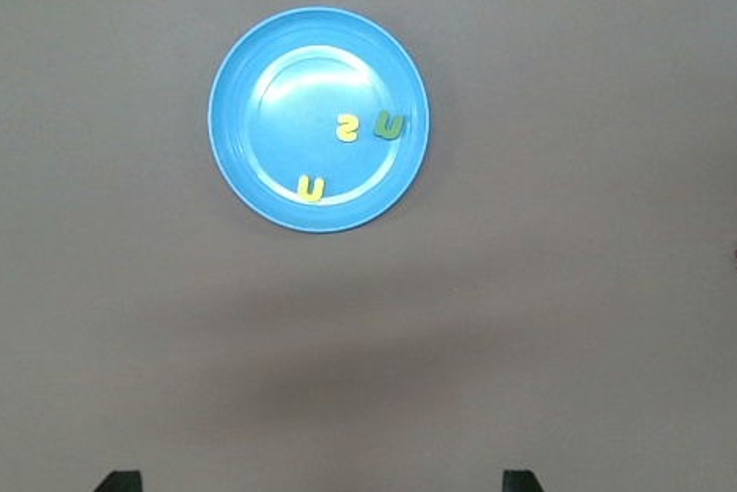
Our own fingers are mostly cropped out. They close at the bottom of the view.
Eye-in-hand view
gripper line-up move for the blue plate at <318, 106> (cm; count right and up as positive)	-3.2, 16.2
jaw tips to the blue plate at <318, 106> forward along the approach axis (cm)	41.1
